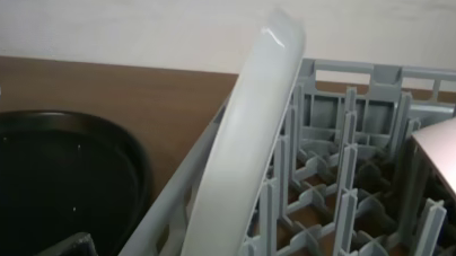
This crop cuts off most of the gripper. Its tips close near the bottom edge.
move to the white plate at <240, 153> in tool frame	0 inches to the left / 0 inches up / 2 inches forward.
